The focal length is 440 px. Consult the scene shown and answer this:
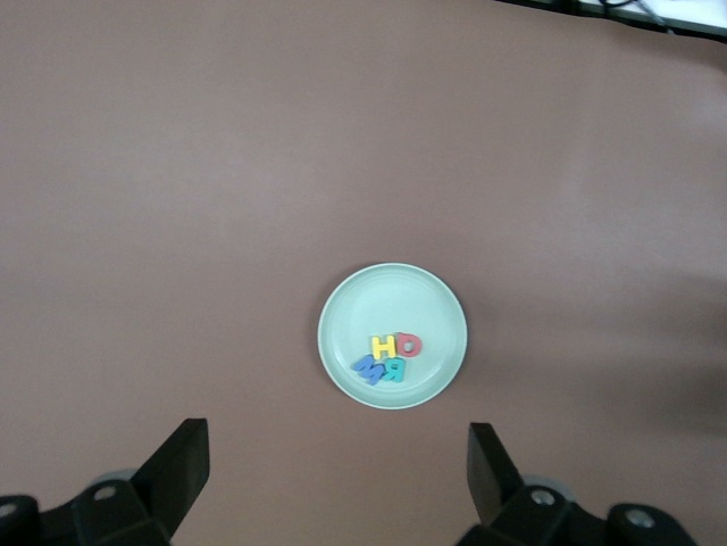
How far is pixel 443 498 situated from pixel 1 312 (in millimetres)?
680

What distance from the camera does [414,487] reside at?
2.099 feet

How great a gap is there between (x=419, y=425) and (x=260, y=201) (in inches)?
15.22

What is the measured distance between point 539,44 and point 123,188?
0.594m

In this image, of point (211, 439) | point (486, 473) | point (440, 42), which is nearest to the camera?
point (486, 473)

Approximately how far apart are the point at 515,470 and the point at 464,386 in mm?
527

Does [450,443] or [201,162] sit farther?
[450,443]

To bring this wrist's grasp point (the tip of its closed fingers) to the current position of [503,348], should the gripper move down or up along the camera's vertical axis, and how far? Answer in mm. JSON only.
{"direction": "down", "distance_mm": 38}

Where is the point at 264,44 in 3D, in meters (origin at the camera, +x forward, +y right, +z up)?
(0.581, -0.137, 0.309)

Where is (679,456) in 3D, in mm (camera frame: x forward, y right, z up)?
(642, 460, -263)

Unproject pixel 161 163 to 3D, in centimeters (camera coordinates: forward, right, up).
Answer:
(59.2, -27.8, 15.5)

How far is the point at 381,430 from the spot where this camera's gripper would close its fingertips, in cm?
49.4

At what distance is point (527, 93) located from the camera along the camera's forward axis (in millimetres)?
592

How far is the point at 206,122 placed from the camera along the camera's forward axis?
58.8cm

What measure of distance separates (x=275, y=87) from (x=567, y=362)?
556 millimetres

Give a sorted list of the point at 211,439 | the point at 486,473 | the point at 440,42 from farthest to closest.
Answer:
the point at 211,439 > the point at 440,42 > the point at 486,473

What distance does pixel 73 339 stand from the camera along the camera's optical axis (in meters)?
0.613

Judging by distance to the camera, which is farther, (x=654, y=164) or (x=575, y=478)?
(x=575, y=478)

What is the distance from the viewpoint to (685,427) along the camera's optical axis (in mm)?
638

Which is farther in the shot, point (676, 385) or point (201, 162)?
point (676, 385)

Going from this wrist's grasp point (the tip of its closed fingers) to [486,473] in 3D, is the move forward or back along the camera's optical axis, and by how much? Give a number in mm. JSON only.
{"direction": "back", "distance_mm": 39}

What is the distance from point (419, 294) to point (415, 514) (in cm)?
32.7

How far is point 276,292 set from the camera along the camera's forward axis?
2.005 ft

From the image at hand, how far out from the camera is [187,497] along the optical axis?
134 millimetres

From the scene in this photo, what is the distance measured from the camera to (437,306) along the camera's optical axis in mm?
609

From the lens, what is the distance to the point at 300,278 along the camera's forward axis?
0.610m

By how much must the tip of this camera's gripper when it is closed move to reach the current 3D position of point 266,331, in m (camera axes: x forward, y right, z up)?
(0.451, -0.130, -0.013)
